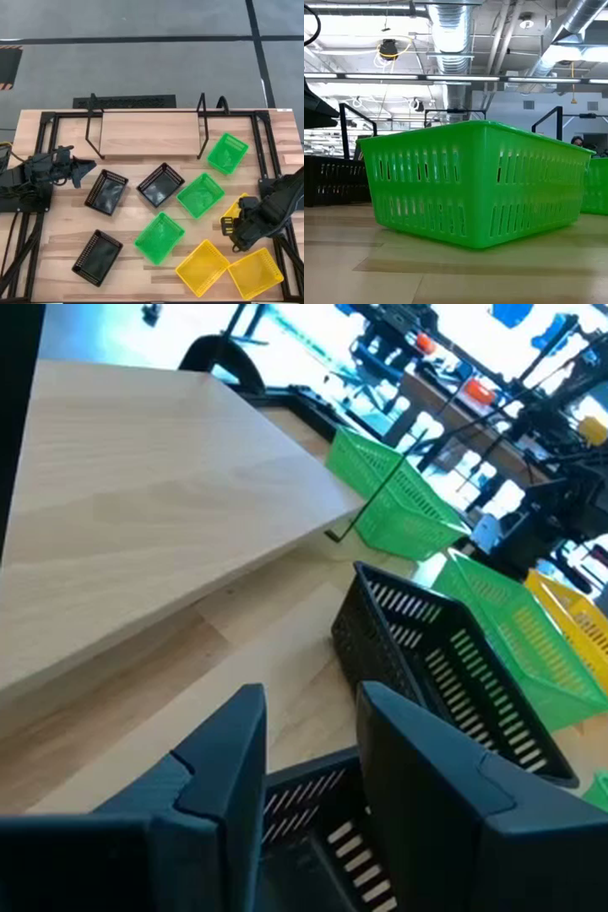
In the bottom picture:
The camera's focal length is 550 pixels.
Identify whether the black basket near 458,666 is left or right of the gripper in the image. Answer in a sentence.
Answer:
Compared with the jaws, the black basket near 458,666 is off to the right.
